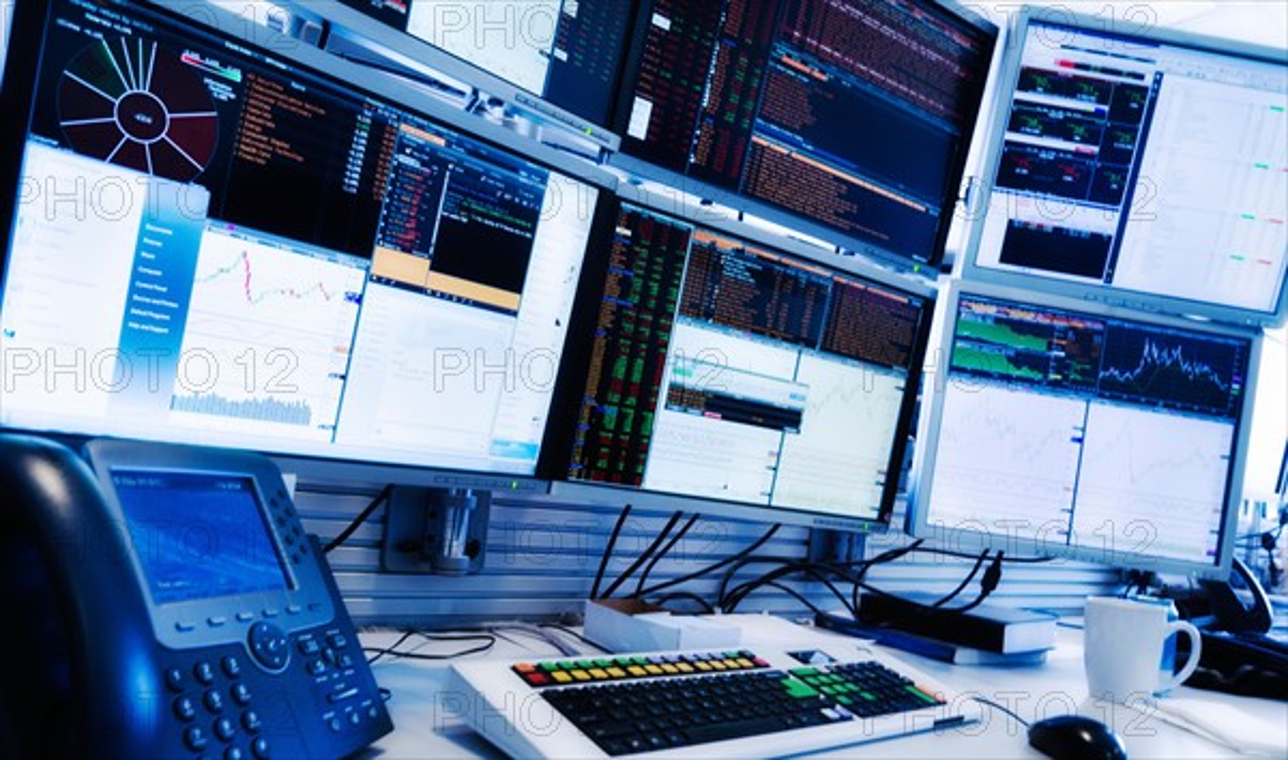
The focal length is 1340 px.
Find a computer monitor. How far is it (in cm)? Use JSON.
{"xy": [739, 374], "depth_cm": 138.4}
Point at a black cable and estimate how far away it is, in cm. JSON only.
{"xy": [715, 565], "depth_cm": 154.4}
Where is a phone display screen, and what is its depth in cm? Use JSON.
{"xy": [198, 535], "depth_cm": 89.0}
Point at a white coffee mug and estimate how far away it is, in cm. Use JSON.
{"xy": [1132, 649], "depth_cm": 131.8}
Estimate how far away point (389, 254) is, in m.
1.084
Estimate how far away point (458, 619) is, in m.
1.319
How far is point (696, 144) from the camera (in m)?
1.355
